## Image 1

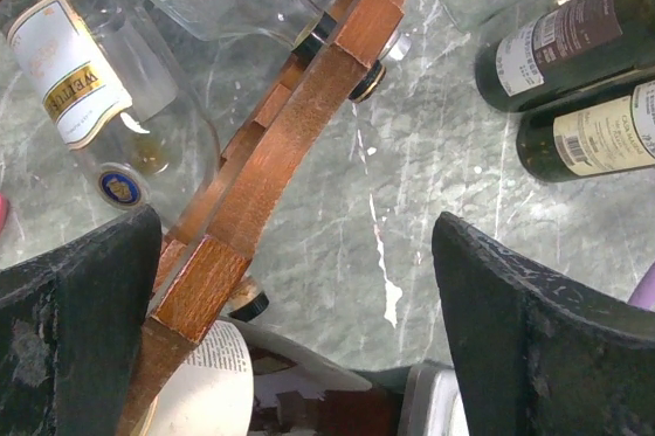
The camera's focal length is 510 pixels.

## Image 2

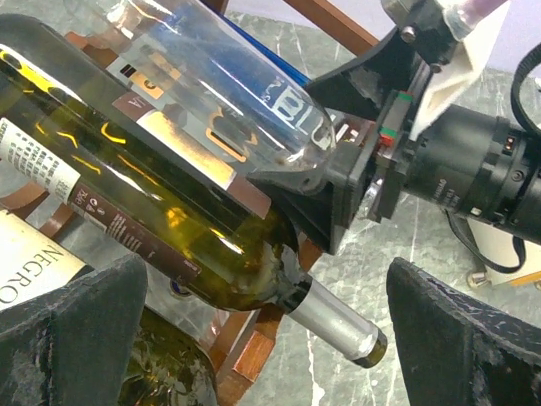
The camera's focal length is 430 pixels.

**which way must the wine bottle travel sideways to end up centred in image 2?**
Right

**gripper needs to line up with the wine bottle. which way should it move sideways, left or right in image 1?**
Right

